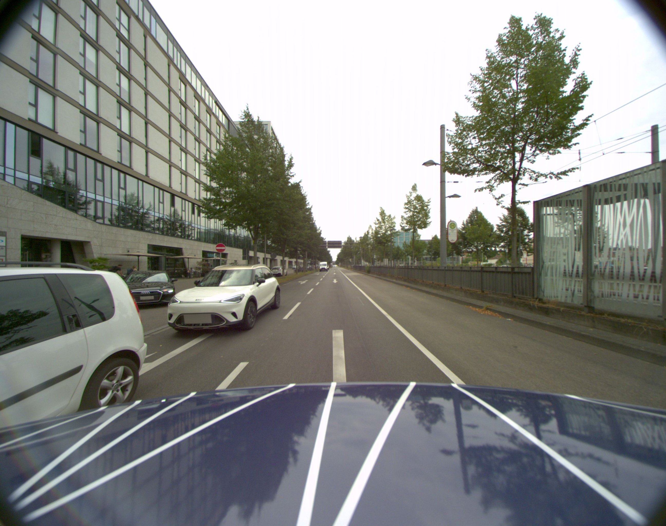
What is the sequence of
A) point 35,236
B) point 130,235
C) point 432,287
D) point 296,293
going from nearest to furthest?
point 432,287
point 296,293
point 35,236
point 130,235

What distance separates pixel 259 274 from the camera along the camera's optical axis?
286 inches

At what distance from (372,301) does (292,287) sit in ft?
31.0

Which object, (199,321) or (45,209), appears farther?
(45,209)

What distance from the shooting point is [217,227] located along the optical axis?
38147 millimetres

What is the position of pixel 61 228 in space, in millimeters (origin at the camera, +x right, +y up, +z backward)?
(-18893, 2536, -16170)

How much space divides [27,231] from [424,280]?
80.2 feet

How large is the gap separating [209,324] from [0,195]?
62.1 feet

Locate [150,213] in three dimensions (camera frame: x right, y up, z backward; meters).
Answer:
(-19.10, 5.40, -24.36)

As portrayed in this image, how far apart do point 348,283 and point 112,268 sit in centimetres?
1716

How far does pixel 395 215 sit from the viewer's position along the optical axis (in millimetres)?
27117

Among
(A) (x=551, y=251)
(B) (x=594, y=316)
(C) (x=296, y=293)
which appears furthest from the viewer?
(C) (x=296, y=293)

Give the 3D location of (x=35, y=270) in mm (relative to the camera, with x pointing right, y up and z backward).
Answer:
(-20621, -342, -16121)

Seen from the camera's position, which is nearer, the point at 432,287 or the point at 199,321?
the point at 199,321

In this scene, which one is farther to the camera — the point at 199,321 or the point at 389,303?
the point at 389,303

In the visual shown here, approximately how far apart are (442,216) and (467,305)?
5.79m

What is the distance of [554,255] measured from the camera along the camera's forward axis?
5.61 metres

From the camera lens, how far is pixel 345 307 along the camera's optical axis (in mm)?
9120

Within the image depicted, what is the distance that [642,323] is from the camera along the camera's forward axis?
13.4 ft

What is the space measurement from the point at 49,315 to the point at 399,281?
1825 cm

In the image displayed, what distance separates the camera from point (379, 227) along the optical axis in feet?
87.0

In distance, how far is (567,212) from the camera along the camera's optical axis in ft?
20.0

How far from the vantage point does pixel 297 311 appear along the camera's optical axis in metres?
8.55
